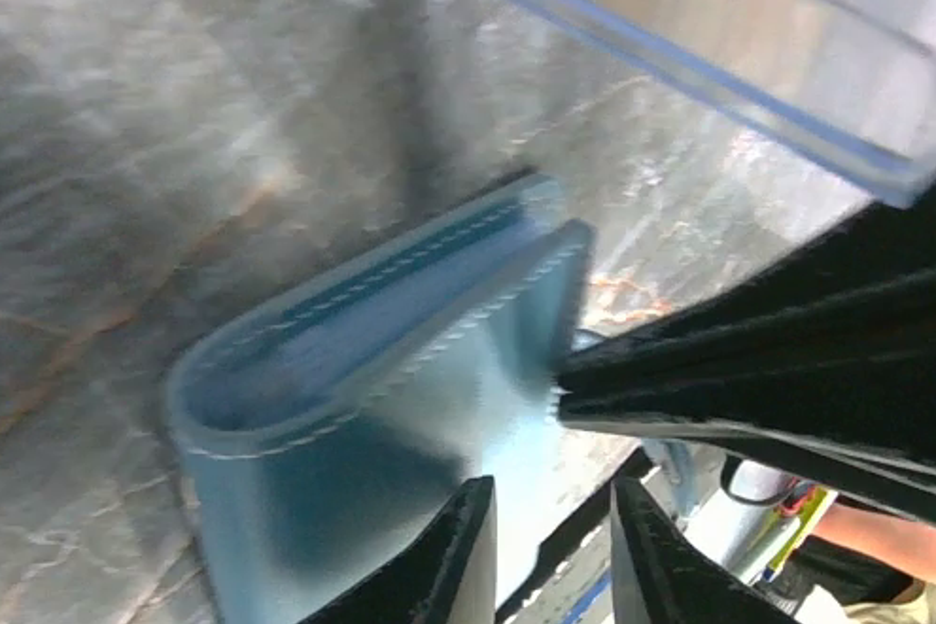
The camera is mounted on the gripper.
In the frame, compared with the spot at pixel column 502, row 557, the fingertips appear higher.
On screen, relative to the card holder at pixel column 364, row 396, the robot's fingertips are lower.
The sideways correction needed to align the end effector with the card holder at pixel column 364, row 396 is 0.9 inches to the left.
